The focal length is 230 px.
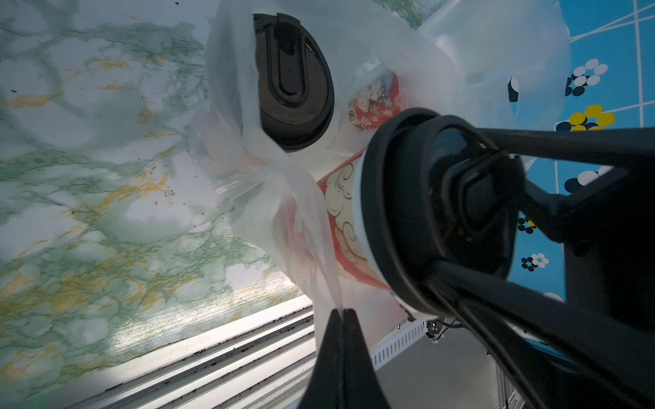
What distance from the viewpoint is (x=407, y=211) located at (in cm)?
8.4

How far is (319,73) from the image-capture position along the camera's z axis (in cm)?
18.2

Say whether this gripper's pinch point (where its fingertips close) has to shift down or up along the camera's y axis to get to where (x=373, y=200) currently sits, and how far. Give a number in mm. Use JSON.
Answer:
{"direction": "up", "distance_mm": 47}

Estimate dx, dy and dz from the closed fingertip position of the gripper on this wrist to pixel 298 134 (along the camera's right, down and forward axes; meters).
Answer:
(-0.030, -0.092, 0.078)

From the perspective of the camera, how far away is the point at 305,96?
17.3cm

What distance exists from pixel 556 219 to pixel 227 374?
0.367 meters

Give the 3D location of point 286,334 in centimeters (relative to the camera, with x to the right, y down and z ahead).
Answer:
(-7.5, 19.6, 33.7)

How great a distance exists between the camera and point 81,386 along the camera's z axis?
217mm

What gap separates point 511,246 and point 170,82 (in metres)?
0.348

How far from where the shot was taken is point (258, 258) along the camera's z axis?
31.6 centimetres

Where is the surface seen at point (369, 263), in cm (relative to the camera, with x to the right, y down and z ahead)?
(1.4, 2.9, 9.8)

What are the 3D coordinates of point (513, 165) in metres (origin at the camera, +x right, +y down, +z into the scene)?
(0.081, -0.012, 0.106)

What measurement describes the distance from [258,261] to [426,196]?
0.289 meters

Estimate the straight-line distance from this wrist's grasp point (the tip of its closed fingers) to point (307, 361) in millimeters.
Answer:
328

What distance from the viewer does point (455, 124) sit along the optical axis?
96 mm

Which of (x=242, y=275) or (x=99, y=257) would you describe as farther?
(x=242, y=275)

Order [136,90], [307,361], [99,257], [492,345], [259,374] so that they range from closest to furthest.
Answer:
[492,345], [99,257], [136,90], [259,374], [307,361]

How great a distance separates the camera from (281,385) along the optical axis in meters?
0.328

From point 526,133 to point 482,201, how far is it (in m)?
0.040

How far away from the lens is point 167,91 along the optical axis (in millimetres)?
263

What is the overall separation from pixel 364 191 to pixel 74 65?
317mm

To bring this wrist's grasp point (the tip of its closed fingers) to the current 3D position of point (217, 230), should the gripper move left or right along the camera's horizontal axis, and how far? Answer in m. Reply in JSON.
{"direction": "left", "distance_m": 0.152}

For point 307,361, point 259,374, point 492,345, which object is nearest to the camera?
point 492,345

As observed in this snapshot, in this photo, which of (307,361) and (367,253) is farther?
(307,361)

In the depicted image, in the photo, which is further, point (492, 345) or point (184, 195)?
point (184, 195)

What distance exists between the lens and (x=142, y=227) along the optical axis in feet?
0.807

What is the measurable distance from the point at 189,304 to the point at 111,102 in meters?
0.222
